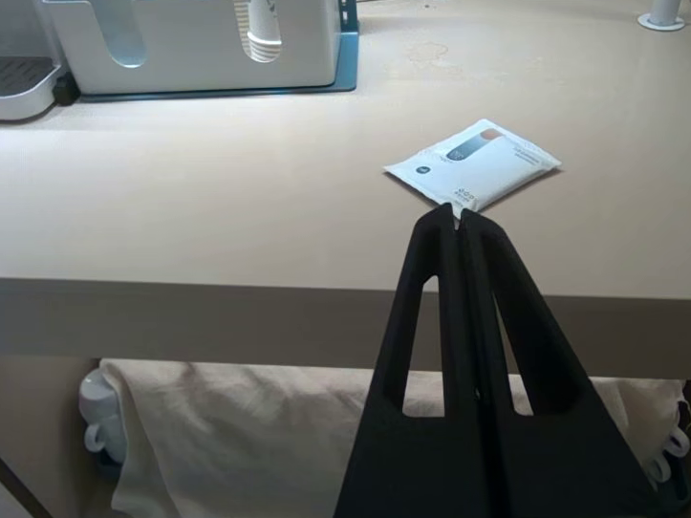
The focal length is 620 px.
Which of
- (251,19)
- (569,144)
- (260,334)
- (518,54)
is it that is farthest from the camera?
(518,54)

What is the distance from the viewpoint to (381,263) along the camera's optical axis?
46.1 cm

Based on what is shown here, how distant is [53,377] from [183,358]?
327 millimetres

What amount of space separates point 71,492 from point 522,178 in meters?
0.687

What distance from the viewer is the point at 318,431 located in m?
0.775

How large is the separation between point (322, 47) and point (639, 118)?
12.70 inches

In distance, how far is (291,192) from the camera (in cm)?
53.6

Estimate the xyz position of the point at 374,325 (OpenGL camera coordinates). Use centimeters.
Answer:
(2.1, -4.9, -46.4)

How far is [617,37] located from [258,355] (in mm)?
568

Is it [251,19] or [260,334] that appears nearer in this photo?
[260,334]

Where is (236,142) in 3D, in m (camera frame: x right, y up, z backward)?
(-0.103, 0.110, -0.602)

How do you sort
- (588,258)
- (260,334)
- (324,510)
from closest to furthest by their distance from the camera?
(588,258), (260,334), (324,510)

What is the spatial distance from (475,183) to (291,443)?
44.0cm

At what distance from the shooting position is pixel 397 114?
2.041 ft

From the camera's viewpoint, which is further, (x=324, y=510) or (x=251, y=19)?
(x=324, y=510)

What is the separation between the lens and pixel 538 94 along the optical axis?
63.3cm

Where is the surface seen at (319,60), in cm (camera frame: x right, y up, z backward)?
(-2.7, 20.4, -64.9)

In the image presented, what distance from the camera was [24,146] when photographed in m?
0.626

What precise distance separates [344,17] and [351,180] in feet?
1.027

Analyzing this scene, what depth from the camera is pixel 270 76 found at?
2.176 feet

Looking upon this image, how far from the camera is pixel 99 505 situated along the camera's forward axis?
86.3cm

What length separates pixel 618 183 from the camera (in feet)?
1.674

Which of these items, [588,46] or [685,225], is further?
[588,46]
